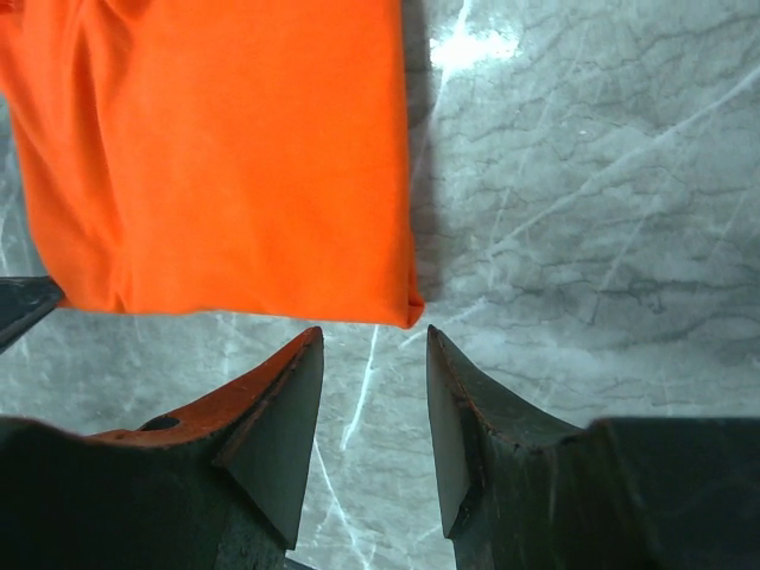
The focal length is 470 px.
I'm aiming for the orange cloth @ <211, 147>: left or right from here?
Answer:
left
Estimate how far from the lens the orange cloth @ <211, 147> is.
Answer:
18.0 centimeters
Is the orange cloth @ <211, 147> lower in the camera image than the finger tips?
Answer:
no
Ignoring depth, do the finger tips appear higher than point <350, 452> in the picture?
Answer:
yes
